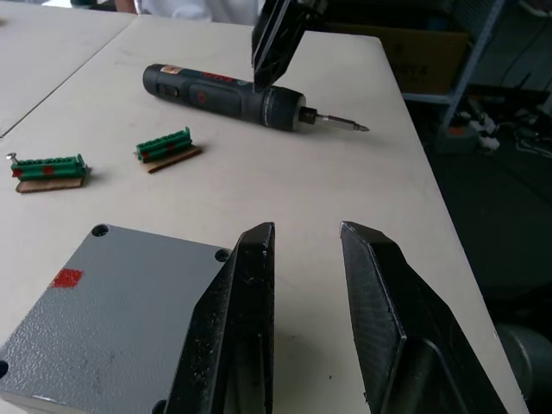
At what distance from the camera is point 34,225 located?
0.238 metres

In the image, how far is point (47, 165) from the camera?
0.254 meters

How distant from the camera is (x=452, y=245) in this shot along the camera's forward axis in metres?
0.250

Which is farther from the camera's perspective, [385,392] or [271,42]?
[271,42]

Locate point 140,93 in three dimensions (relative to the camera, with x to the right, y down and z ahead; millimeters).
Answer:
(-150, -125, 372)

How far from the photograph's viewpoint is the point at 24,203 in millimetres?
250

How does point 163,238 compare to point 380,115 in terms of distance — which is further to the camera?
point 380,115

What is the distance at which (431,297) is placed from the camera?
0.066m

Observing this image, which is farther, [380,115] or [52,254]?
[380,115]

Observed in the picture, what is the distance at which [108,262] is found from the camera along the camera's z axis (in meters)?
0.155

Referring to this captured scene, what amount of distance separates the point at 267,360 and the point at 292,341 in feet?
0.461

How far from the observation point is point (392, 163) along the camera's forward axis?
0.313 meters

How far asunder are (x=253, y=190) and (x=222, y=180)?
0.091 ft

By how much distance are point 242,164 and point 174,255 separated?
15.3cm

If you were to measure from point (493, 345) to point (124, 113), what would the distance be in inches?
14.30

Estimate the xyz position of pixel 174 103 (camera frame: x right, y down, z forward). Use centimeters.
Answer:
(-10.9, -11.0, 36.2)

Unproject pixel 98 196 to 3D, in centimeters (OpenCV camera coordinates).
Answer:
(-13.7, -0.8, 26.1)

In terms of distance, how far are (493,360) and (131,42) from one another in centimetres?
52.8

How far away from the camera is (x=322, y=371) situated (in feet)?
0.594

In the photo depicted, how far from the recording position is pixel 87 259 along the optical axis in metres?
0.156

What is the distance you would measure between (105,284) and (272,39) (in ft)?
0.661

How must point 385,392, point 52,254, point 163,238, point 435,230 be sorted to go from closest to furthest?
point 385,392
point 163,238
point 52,254
point 435,230

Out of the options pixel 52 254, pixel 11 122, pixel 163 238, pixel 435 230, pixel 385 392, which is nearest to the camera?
pixel 385 392
